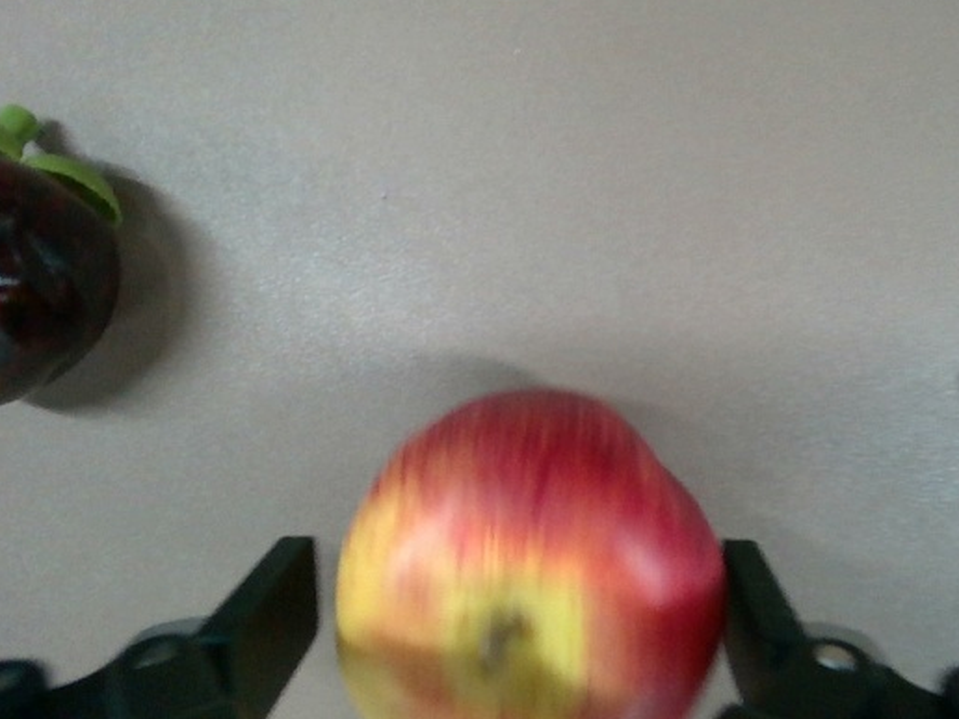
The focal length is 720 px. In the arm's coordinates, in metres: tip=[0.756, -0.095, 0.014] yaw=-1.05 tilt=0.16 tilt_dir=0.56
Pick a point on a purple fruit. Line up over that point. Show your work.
Purple fruit: pixel (39, 236)
Where the gripper would land: (518, 583)
Error right in the picture ≈ -0.094 m
Error up in the picture ≈ 0.077 m
Picture right, in the arm's axes = (cos(yaw), sin(yaw)) = (cos(-1.05), sin(-1.05)) = (0.498, -0.867)
Picture up, in the arm's axes = (-sin(yaw), cos(yaw)) = (0.867, 0.498)
Move = error right × picture right + error up × picture up = -0.094 × (0.498, -0.867) + 0.077 × (0.867, 0.498) = (0.020, 0.120) m
Goal = tip + move = (0.756, -0.095) + (0.020, 0.120) = (0.776, 0.025) m
Distance to move = √(0.020² + 0.120²) = 0.122 m
Lined up to begin with (within 0.02 m)? 0.122 ≥ 0.02, so no
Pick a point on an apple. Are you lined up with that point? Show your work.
Apple: pixel (530, 591)
Where the gripper would land: (518, 583)
Error right in the picture ≈ 0.006 m
Error up in the picture ≈ 0.015 m
Picture right, in the arm's axes = (cos(yaw), sin(yaw)) = (cos(-1.05), sin(-1.05)) = (0.498, -0.867)
Picture up, in the arm's axes = (-sin(yaw), cos(yaw)) = (0.867, 0.498)
Move = error right × picture right + error up × picture up = 0.006 × (0.498, -0.867) + 0.015 × (0.867, 0.498) = (0.016, 0.002) m
Goal = tip + move = (0.756, -0.095) + (0.016, 0.002) = (0.772, -0.093) m
Distance to move = √(0.016² + 0.002²) = 0.016 m
Lined up (within 0.02 m)? 0.016 < 0.02, so yes
